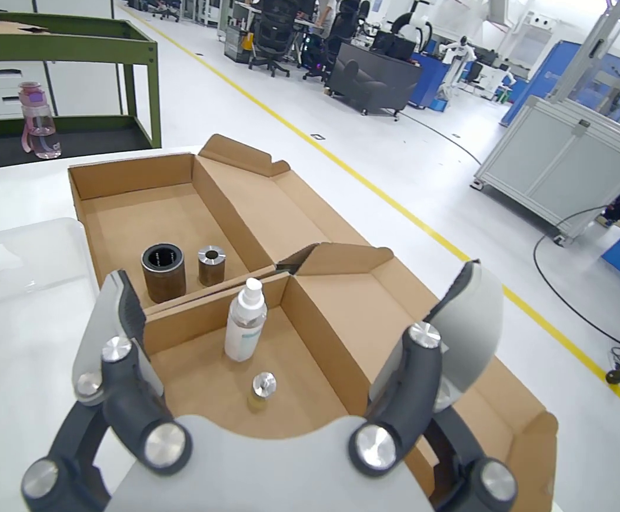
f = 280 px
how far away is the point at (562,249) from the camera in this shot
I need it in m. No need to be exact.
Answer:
2.28 m
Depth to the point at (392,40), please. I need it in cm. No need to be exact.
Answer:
316 cm
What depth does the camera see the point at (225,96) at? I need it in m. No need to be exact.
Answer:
2.67 m
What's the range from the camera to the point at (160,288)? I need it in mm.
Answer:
344 mm
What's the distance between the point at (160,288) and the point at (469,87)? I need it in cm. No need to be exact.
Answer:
883 cm
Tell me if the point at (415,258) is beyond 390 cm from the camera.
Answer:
no
